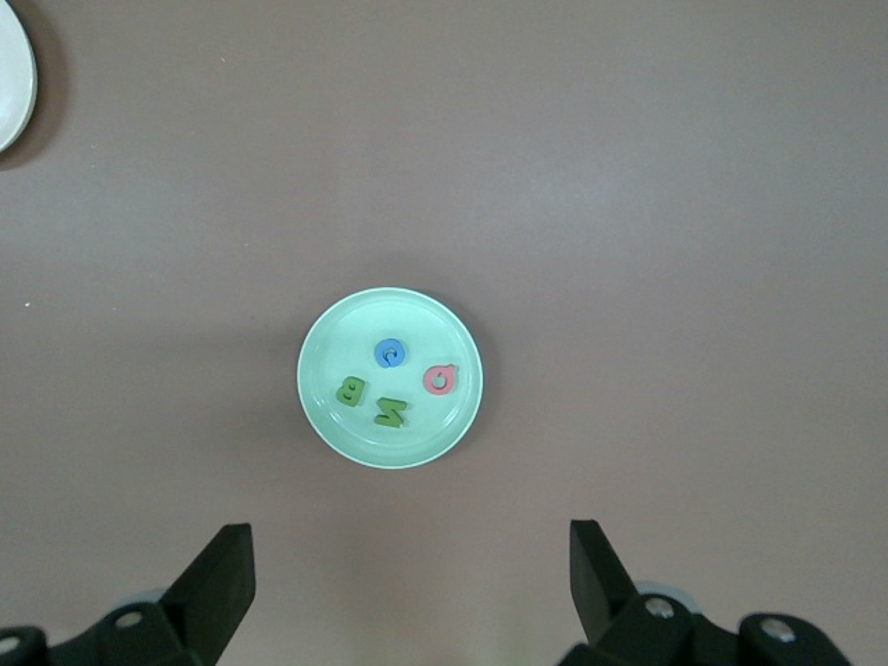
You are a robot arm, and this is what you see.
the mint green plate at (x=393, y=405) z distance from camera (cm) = 59.6
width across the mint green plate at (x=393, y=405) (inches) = 7.8
